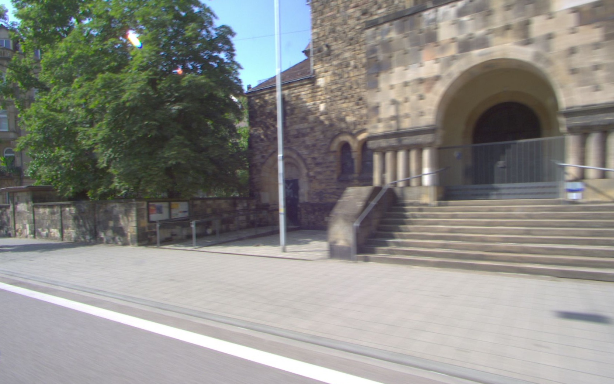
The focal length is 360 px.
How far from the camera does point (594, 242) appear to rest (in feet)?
22.9

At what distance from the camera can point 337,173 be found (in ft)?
53.9

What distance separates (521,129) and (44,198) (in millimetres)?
22233

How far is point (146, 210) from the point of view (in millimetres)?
14046

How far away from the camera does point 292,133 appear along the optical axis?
1778 cm

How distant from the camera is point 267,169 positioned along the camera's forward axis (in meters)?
18.8

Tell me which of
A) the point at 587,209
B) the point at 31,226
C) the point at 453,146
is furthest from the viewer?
the point at 31,226

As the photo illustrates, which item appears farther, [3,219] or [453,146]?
[3,219]

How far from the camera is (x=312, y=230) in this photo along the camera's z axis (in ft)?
54.2

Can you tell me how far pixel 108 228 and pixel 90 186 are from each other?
183 centimetres

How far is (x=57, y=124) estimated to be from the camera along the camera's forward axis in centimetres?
1483

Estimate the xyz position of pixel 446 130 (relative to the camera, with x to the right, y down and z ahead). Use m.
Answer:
(5.07, -2.15, 13.08)

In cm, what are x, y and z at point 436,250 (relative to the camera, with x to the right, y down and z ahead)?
(300, 131, 823)

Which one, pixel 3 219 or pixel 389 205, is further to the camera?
pixel 3 219

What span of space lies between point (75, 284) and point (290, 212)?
453 inches

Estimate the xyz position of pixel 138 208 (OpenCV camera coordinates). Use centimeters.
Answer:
(-631, 58, 1379)

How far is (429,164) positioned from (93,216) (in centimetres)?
1359

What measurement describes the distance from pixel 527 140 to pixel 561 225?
9.61 feet

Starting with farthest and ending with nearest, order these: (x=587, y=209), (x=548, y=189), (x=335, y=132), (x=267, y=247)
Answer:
(x=335, y=132), (x=267, y=247), (x=548, y=189), (x=587, y=209)

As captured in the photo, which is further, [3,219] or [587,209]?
[3,219]

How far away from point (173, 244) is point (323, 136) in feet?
25.8

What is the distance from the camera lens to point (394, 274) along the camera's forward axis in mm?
7266

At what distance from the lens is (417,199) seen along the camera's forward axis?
10.7m
